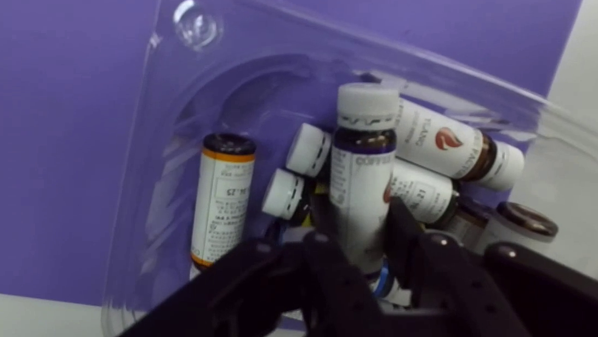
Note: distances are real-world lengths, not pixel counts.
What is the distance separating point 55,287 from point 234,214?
0.397 feet

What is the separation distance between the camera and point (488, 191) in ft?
0.652

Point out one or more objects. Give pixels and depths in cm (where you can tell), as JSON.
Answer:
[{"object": "clear box", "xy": [133, 158]}, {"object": "orange-banded bottle", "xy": [223, 202], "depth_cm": 17.6}]

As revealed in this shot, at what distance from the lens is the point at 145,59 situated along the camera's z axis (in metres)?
0.179

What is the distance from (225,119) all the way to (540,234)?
0.142 metres

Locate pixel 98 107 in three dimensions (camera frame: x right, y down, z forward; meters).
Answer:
(-0.094, -0.029, 0.186)

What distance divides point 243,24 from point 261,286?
0.077 metres

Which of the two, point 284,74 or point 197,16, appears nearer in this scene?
point 197,16

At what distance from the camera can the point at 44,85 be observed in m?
0.181

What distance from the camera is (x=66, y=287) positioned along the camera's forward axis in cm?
21.8

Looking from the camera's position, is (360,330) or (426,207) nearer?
(360,330)

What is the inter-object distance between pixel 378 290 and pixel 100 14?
0.179 metres

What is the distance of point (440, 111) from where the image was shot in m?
0.182

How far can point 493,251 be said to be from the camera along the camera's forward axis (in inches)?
4.81

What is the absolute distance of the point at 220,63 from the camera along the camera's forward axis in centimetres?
12.5

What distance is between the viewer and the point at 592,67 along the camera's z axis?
19.1cm

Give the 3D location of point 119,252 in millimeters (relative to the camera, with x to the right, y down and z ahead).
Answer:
(-96, 45, 212)

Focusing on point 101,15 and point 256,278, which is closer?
point 256,278
